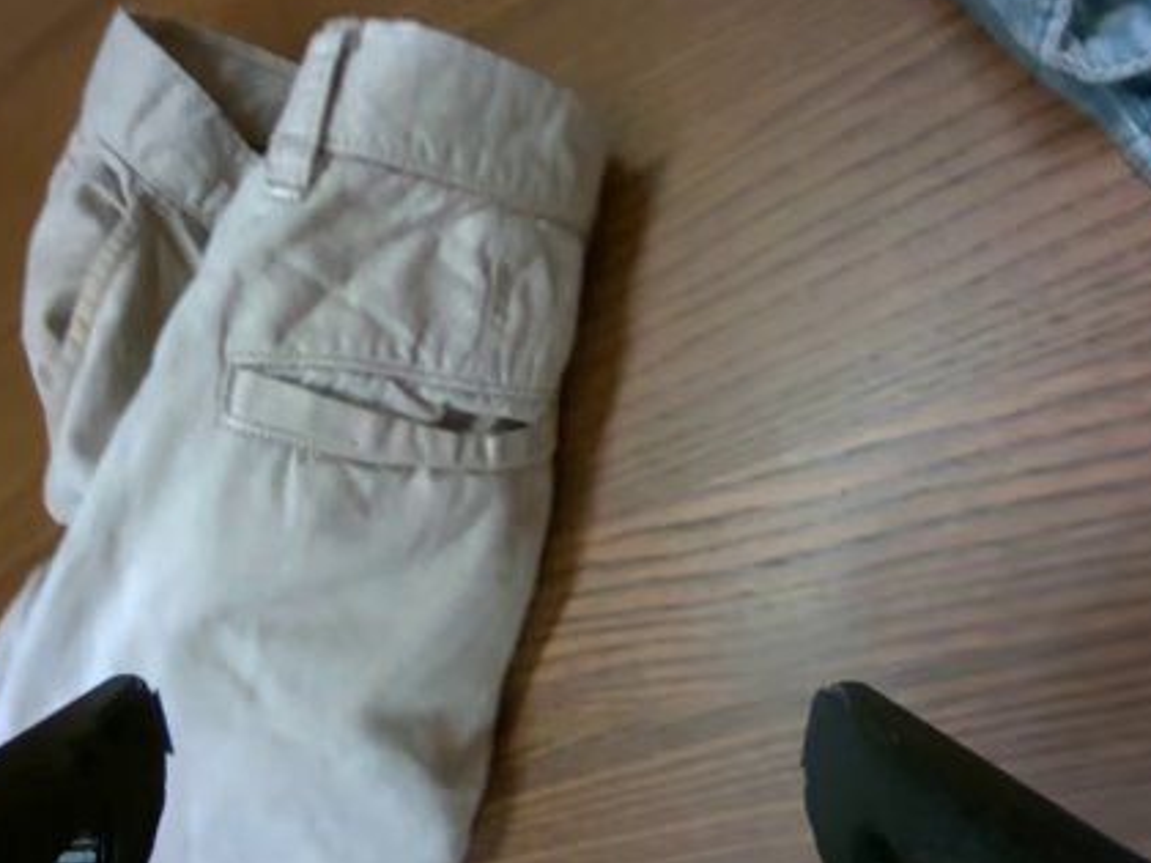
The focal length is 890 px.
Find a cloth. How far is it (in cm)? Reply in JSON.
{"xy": [305, 253], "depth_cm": 24.0}
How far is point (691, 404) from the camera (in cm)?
31.4
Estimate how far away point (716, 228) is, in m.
0.315
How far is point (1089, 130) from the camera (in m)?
0.261
